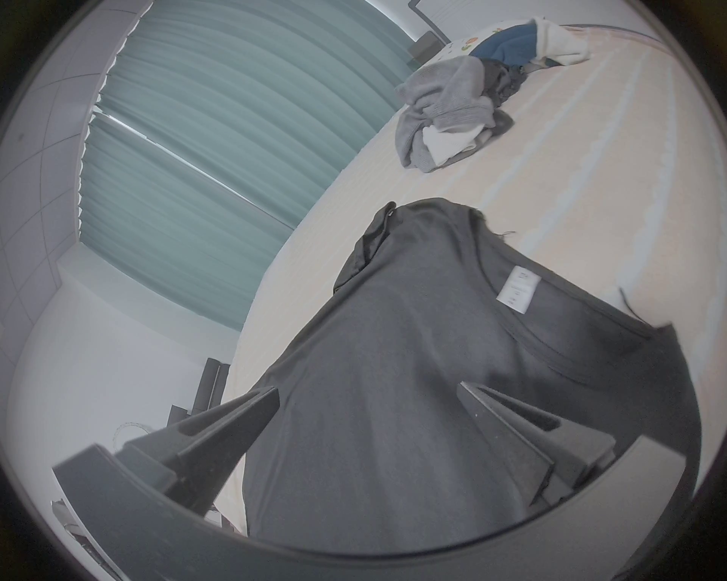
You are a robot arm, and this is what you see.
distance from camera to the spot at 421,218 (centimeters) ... 23
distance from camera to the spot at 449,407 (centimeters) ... 12
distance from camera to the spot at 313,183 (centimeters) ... 136
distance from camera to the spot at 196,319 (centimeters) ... 191
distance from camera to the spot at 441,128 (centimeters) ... 23
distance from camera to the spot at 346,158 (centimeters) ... 127
